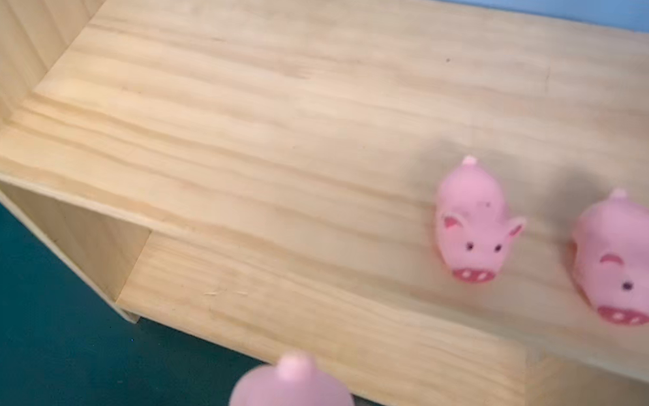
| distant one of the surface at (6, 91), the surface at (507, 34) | The surface at (507, 34). |
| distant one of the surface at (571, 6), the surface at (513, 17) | The surface at (571, 6). |
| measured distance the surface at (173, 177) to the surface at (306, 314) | 0.231 metres. |
